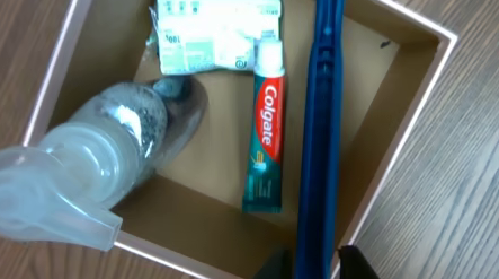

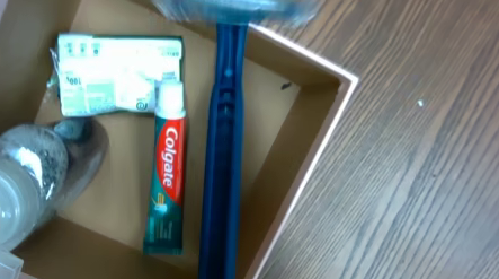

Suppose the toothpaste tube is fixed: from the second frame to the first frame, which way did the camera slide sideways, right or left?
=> Left
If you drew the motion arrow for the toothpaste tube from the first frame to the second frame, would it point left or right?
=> Left
